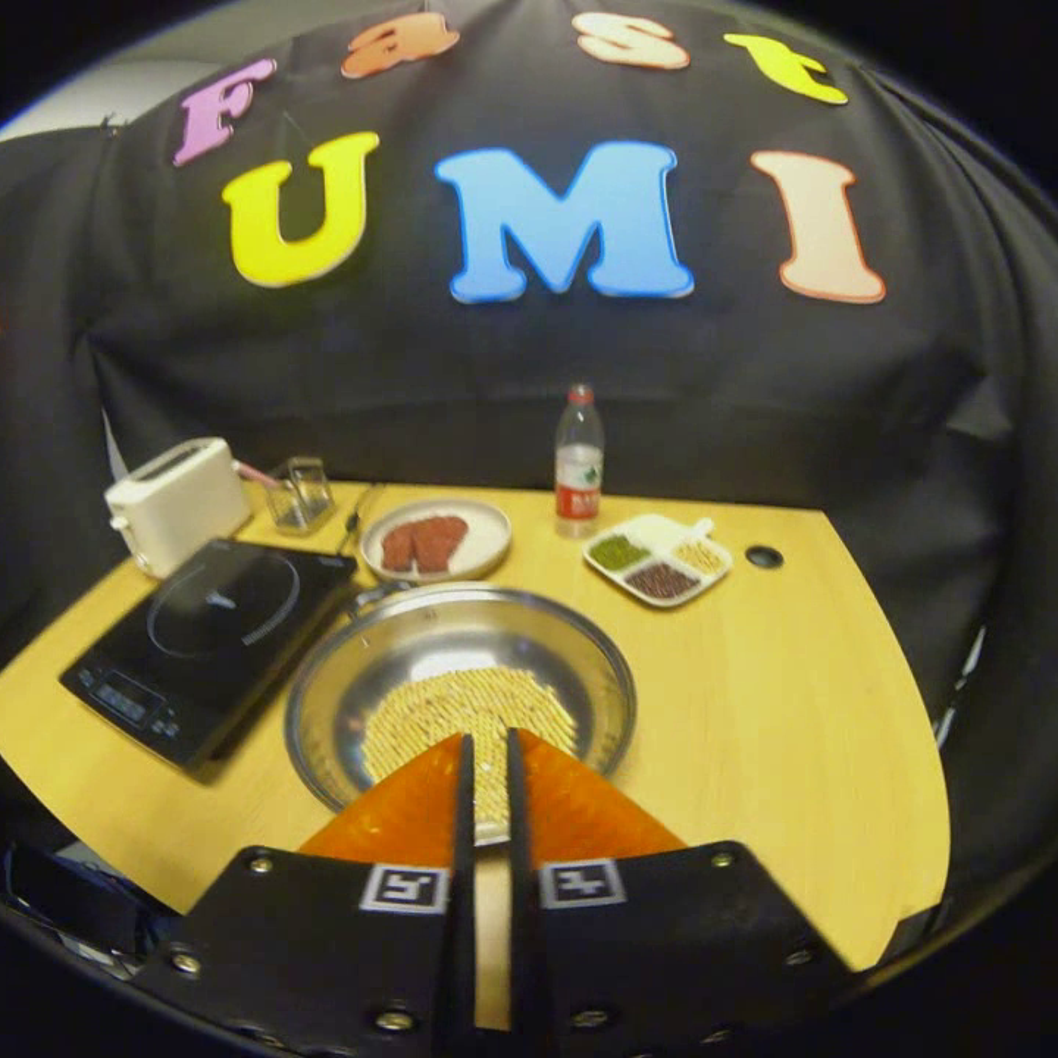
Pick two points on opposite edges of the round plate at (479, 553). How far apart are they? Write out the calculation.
Real size ≈ 21.2 cm
Edges: (359, 549), (510, 532)
Size in the image = √((510 − 359)² + (549 − 532)²) = 152 px
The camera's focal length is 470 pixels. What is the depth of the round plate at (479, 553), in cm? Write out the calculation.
Depth = focal length × real size ÷ size in the image = 470 × 21.2 ÷ 152 = 65.6 cm
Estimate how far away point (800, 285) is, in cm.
45.1
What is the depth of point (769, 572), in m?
0.521
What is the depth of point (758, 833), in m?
0.240
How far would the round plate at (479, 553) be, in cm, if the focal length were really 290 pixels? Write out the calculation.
Depth = focal length × real size ÷ size in the image = 290 × 21.2 ÷ 152 = 40.4 cm
